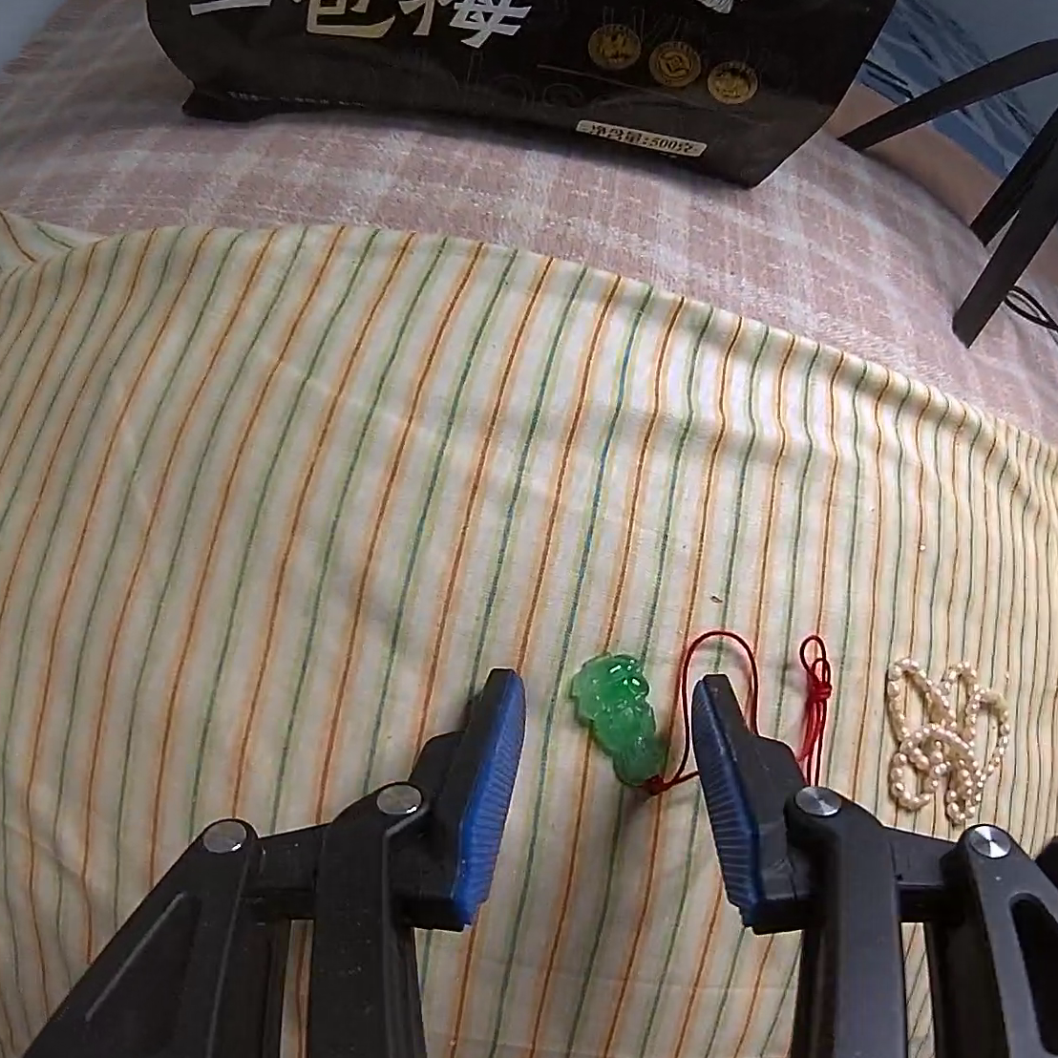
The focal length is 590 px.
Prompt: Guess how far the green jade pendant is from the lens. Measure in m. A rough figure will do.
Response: About 0.13 m

